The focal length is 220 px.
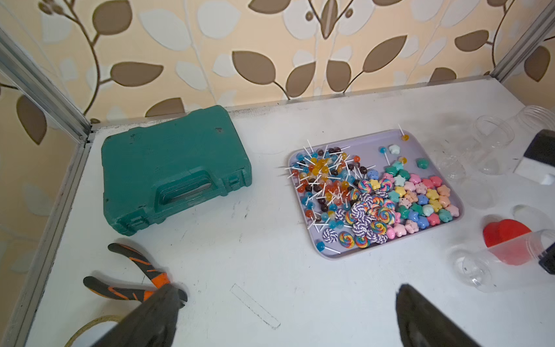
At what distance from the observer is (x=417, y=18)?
0.49 meters

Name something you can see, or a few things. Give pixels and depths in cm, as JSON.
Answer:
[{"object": "jar", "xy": [495, 265], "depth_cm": 35.9}, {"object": "green tool case", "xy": [175, 170], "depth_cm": 40.1}, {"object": "lilac tray", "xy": [328, 255], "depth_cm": 37.3}]

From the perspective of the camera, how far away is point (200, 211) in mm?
418

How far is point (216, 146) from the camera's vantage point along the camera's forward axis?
428mm

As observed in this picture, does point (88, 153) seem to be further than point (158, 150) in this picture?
Yes

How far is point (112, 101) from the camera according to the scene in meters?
0.52

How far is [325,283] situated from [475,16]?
687mm

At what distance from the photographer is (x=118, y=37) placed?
42.7 centimetres

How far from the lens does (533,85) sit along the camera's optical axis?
59.4 centimetres

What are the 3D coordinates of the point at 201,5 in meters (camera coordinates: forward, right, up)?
(0.408, -0.139, 0.290)

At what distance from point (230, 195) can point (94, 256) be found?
0.24m

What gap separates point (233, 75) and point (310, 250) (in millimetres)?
406

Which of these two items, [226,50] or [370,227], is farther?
[226,50]

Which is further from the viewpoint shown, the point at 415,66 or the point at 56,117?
the point at 415,66

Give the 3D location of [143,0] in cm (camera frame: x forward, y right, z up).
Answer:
(39.1, -23.3, 28.2)

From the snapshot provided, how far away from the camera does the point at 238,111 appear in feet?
1.82

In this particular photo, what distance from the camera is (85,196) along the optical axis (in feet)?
1.44

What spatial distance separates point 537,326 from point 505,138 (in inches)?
10.96
